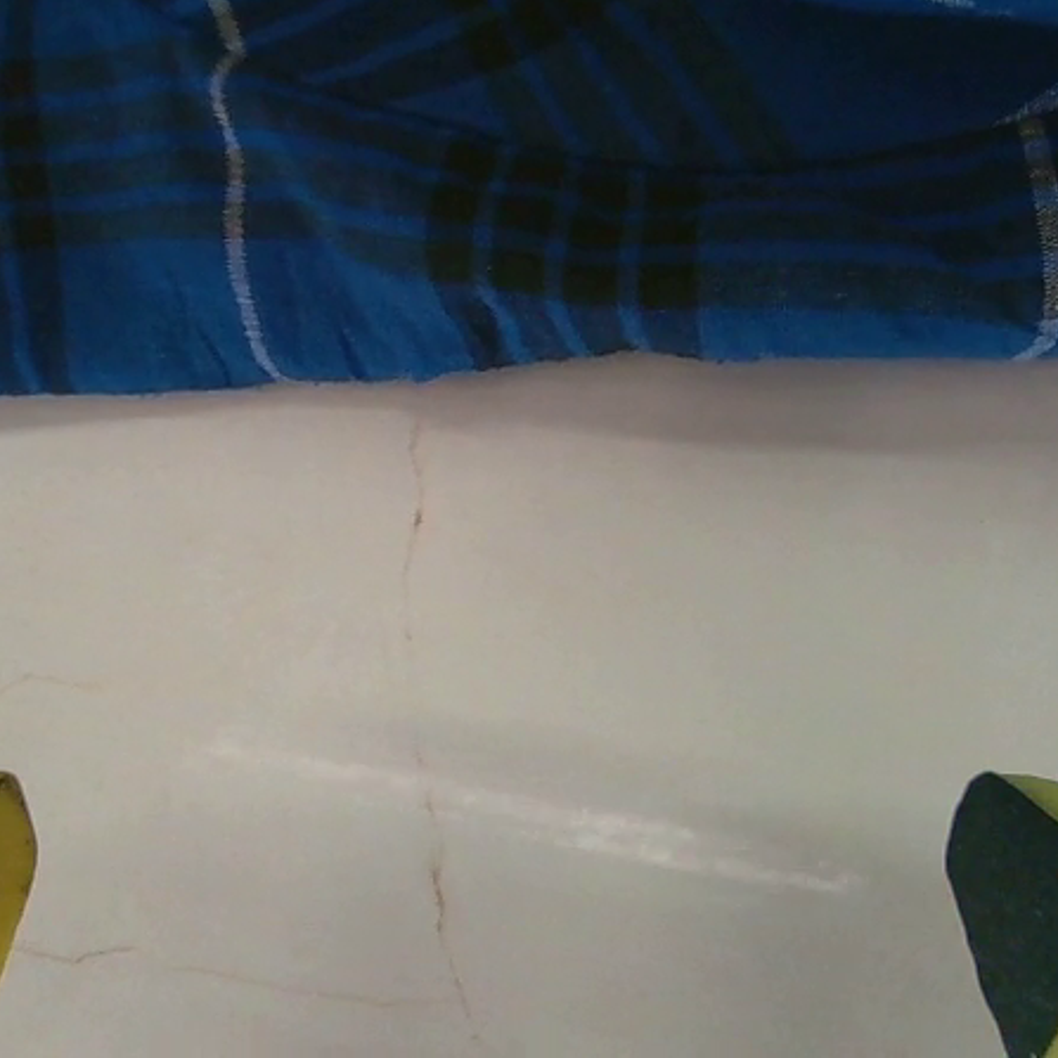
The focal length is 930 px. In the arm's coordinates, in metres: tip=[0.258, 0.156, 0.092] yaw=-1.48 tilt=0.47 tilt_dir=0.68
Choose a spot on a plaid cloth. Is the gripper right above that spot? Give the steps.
Plaid cloth: at (48, 157)
Where the gripper would land: (609, 642)
Gap right in the picture ≈ -0.102 m
Gap up in the picture ≈ 0.089 m
Picture right, in the arm's axes = (cos(yaw), sin(yaw)) = (cos(-1.48), sin(-1.48)) = (0.091, -0.996)
Picture up, in the arm's axes = (-sin(yaw), cos(yaw)) = (0.996, 0.091)
Move = gap right × picture right + gap up × picture up = -0.102 × (0.091, -0.996) + 0.089 × (0.996, 0.091) = (0.079, 0.110) m
Target = tip + move = (0.258, 0.156) + (0.079, 0.110) = (0.337, 0.266) m
Distance to move = √(0.079² + 0.110²) = 0.135 m
Lined up (within 0.02 m)? 0.135 ≥ 0.02, so no
